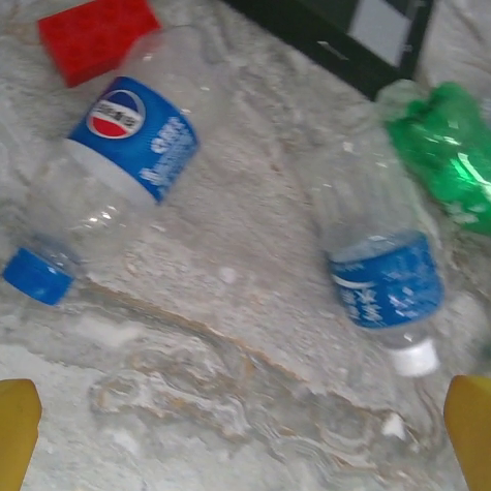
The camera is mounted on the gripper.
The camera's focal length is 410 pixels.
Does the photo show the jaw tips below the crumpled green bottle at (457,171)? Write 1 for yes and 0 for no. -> 1.
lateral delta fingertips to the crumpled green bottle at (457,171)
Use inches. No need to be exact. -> 6 in right, approximately.
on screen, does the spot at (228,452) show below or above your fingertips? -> The spot at (228,452) appears below the fingertips in the photo.
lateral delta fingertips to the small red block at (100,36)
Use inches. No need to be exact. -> 3 in left, approximately.
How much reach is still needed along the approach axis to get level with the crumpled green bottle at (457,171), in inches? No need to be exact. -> Estimated 9 in.
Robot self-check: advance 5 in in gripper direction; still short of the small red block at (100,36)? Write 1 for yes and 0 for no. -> 1
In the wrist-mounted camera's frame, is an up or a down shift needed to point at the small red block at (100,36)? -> Up, toward the small red block at (100,36).
